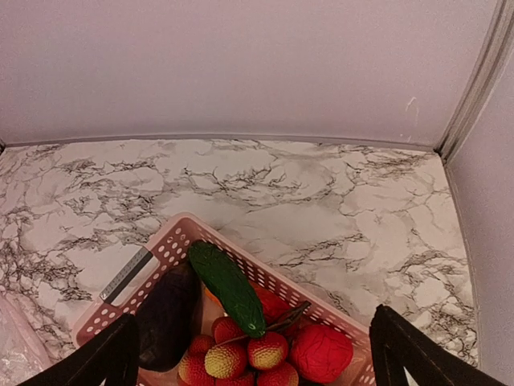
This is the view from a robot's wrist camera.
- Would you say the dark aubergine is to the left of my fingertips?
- yes
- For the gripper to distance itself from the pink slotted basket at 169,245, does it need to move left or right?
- right
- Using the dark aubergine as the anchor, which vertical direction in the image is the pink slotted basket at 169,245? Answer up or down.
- up
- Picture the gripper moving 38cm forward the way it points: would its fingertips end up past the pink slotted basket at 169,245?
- yes
